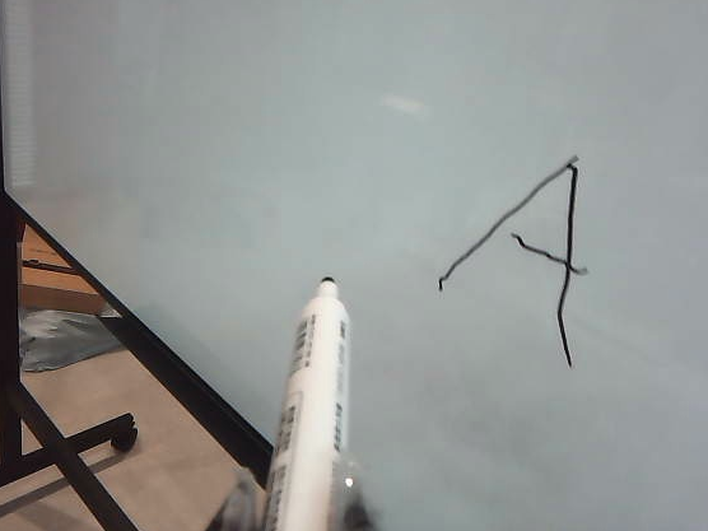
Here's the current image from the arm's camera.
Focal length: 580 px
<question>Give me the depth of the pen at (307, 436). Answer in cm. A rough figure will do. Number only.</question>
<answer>12</answer>
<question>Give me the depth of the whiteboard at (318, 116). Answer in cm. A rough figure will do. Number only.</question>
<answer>45</answer>
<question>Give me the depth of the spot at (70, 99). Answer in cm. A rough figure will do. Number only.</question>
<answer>73</answer>
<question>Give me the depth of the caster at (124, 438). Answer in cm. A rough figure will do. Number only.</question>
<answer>138</answer>
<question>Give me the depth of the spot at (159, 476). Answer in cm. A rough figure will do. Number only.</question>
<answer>133</answer>
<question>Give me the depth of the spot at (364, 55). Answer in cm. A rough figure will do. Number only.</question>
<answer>41</answer>
